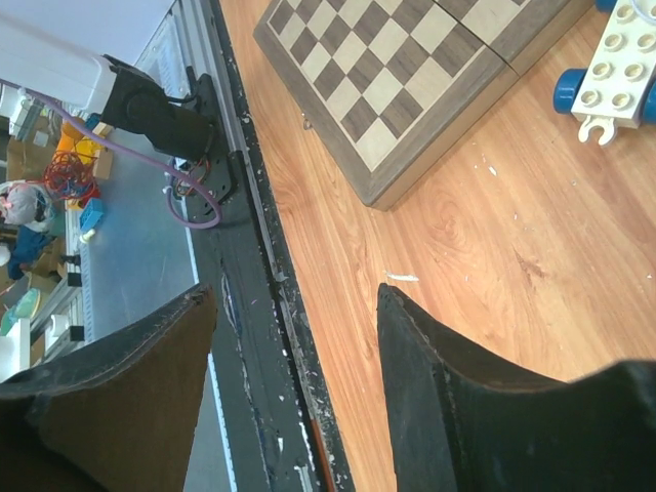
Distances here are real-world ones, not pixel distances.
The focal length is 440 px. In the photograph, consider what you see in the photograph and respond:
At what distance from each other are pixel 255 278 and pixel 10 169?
138.37 inches

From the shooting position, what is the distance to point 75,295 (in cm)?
84.3

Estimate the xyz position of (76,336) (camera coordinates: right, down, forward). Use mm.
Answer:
(-465, 167, 788)

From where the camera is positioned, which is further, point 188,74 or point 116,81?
point 188,74

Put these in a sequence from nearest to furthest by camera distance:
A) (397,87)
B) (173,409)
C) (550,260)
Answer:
(173,409) < (550,260) < (397,87)

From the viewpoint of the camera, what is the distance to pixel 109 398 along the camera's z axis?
0.072m

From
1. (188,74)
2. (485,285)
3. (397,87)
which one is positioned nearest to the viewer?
(485,285)

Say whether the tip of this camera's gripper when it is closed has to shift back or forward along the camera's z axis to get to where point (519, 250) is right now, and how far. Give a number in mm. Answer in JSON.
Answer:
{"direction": "forward", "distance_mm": 151}

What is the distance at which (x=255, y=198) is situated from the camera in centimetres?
50.7

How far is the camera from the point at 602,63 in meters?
0.251

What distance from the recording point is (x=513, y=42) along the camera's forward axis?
0.293 m

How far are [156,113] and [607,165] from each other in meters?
0.431

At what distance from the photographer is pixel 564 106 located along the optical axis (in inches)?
10.64

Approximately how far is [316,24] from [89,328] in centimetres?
66.0

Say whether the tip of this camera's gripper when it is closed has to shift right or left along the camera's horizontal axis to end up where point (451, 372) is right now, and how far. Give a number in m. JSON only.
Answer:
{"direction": "right", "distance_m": 0.034}

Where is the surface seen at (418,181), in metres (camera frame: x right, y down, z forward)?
(0.073, -0.052, 0.359)

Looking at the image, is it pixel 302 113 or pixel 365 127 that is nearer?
pixel 365 127

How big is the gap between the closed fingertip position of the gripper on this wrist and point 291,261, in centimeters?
30.4

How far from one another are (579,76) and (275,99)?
0.322 meters

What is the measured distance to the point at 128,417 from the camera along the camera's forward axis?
0.259 feet

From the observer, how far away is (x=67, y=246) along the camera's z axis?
37.03 inches

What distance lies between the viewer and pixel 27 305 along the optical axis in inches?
88.16

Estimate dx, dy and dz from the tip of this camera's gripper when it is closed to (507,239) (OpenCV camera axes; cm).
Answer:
(13.5, -2.2, 15.7)

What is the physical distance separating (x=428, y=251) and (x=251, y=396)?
246 mm

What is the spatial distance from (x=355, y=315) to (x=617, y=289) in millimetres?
194

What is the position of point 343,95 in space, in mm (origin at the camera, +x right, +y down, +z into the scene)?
(14, -134, 392)
